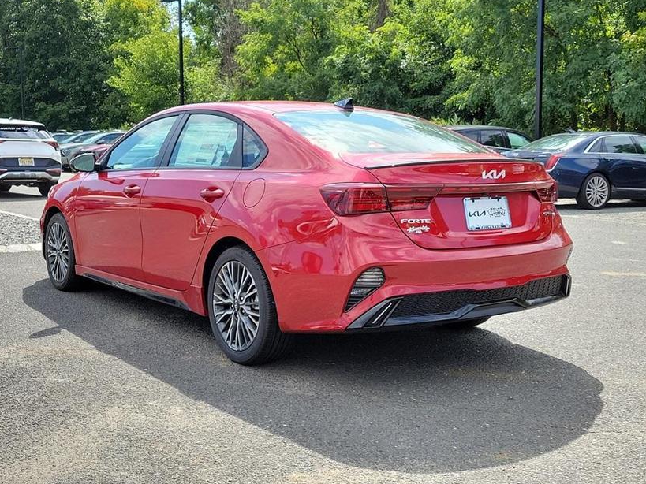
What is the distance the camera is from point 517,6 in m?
25.5

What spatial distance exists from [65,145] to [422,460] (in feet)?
110

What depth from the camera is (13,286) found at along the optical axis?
761cm

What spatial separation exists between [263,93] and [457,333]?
3743cm

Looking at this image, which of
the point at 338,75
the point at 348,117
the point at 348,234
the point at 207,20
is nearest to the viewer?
the point at 348,234

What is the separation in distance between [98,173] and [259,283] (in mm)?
2439

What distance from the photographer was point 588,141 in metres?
16.1

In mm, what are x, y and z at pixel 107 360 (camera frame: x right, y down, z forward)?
(-1256, 692, 5132)

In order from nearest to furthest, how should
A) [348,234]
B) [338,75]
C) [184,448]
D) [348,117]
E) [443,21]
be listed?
[184,448], [348,234], [348,117], [443,21], [338,75]

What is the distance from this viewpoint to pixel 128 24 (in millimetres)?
67818

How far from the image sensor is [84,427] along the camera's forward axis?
3.95 m

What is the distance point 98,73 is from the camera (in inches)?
2448

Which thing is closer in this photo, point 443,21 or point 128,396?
point 128,396

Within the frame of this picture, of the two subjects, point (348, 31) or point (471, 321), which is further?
point (348, 31)

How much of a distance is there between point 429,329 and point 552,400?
1.64 meters

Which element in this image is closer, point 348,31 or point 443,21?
point 443,21

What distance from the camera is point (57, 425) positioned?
157 inches

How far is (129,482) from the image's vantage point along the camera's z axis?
3346 millimetres

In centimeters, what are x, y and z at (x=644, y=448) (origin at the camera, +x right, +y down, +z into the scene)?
(135, 87, 371)

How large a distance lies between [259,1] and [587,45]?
31483 mm

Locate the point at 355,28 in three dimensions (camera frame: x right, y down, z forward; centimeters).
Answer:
(141, -933, 3849)

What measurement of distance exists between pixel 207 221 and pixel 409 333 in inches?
62.8

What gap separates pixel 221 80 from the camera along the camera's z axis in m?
50.3
